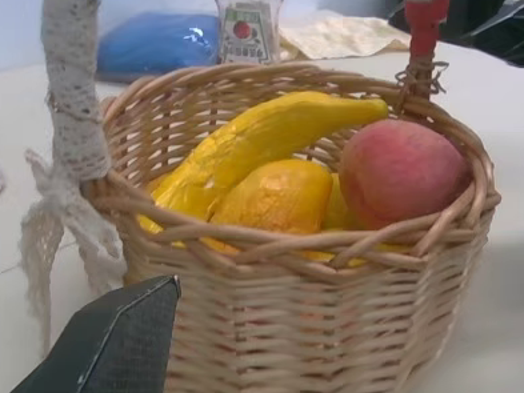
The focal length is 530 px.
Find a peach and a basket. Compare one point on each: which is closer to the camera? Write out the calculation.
Peach: at (402, 172), depth ≈ 23.8 cm
Basket: at (304, 332), depth ≈ 18.6 cm
Compare the depths: 18.6 < 23.8
Answer: basket
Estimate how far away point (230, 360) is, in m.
0.198
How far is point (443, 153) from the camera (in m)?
0.241
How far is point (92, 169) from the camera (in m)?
0.185
